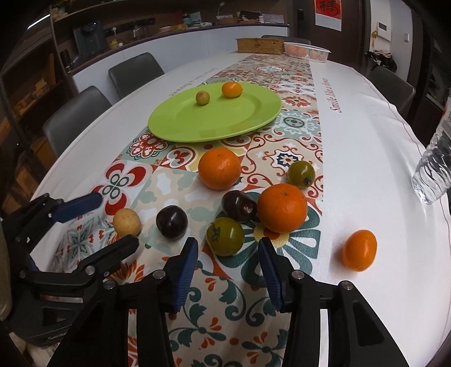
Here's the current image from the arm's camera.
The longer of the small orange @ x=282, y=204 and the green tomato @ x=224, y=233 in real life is the small orange.
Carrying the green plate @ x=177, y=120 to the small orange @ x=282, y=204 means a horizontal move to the right in the frame.
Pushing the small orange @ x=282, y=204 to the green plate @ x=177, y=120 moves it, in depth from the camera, farther
